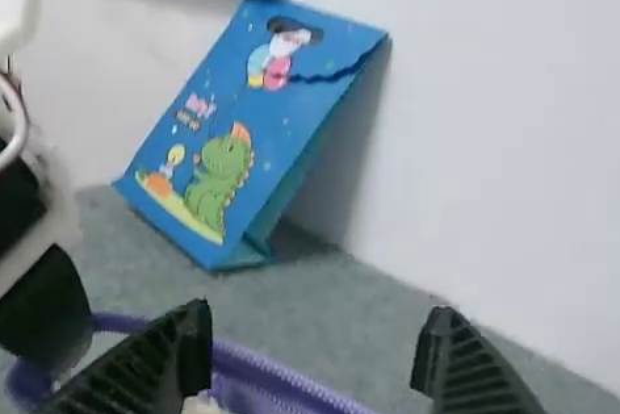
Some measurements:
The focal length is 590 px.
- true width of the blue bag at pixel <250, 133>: 25.2 centimetres
